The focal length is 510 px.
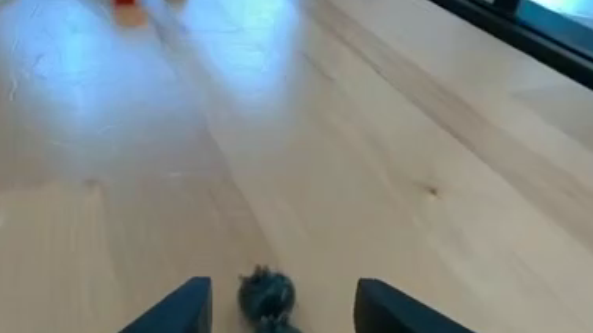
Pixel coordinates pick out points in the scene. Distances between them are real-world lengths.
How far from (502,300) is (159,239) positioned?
0.343 feet

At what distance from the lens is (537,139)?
22.6cm

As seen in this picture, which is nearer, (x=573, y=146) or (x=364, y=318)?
(x=364, y=318)

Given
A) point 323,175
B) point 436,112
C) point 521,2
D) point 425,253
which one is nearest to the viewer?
point 425,253

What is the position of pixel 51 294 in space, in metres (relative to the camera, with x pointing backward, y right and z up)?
(-0.136, -0.070, -0.037)

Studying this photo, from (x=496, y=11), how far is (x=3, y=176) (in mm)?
303

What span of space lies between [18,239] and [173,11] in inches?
8.33

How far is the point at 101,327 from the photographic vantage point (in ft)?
0.42

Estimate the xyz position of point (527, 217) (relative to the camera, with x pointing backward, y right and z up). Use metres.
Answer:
(-0.183, 0.079, -0.018)

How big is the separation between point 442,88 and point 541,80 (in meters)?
0.05

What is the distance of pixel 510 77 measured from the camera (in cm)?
27.3

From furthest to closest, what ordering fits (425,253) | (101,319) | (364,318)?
1. (425,253)
2. (101,319)
3. (364,318)

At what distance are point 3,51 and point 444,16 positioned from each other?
265 mm

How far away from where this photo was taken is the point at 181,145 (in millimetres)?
203

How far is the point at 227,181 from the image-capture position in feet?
0.61

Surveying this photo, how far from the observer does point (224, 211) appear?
0.17 m

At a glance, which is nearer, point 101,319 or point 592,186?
point 101,319

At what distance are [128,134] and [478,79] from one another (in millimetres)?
174

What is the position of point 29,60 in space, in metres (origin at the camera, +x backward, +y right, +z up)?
(-0.258, -0.140, 0.056)

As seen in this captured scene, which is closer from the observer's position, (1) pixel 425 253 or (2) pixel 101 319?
(2) pixel 101 319

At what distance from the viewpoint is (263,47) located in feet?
0.94

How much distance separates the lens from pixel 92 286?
140 mm

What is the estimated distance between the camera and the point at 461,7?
353mm
